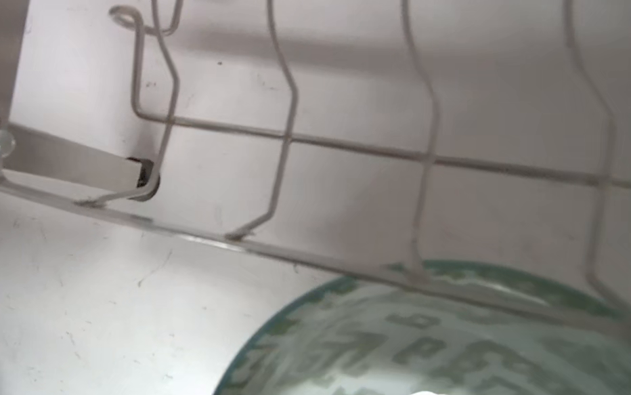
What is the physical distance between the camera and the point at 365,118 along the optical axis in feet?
0.528

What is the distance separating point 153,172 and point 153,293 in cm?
4.4

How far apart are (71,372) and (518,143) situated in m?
0.183

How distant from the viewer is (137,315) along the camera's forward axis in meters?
0.171

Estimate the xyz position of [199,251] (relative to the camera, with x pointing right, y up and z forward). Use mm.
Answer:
(-45, -19, 168)

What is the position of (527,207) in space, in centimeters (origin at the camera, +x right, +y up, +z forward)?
(6.3, -0.3, 15.4)

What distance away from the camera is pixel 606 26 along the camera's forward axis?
0.152m

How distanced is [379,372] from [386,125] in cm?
7.7

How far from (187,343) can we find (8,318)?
8.5cm

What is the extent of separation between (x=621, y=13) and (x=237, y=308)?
0.486ft

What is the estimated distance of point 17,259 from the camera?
0.590 ft

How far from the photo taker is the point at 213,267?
16.7 centimetres

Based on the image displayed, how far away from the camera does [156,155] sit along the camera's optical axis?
172mm

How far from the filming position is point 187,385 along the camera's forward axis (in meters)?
0.168

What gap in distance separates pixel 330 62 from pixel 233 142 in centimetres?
4.4

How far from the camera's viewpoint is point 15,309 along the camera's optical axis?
0.588 ft

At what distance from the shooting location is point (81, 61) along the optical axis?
0.177 meters

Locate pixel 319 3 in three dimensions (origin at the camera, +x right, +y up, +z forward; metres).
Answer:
(0.000, 0.065, 0.163)
